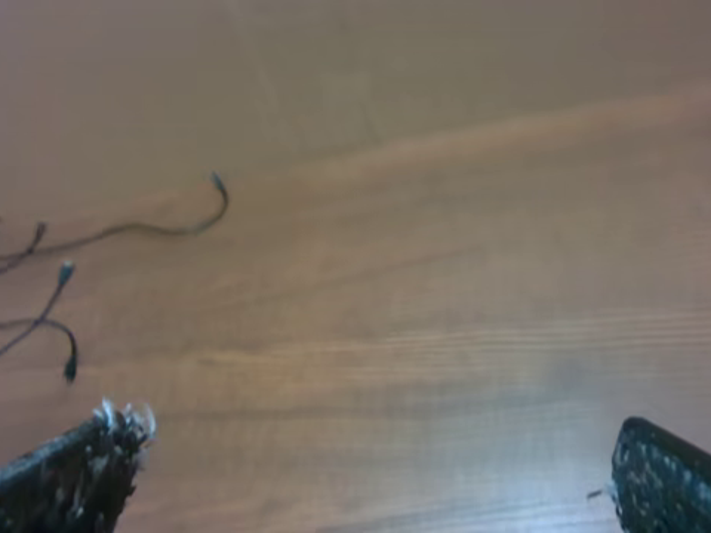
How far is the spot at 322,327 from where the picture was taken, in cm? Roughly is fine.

Roughly 54 cm from the viewpoint.

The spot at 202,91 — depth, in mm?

I'd estimate 748 mm.

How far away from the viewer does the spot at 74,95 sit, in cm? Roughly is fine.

The spot at 74,95 sits about 78 cm away.

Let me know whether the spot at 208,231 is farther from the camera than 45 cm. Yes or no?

Yes

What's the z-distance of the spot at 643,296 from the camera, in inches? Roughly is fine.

Its depth is about 17 in.

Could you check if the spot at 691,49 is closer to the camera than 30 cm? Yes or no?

No

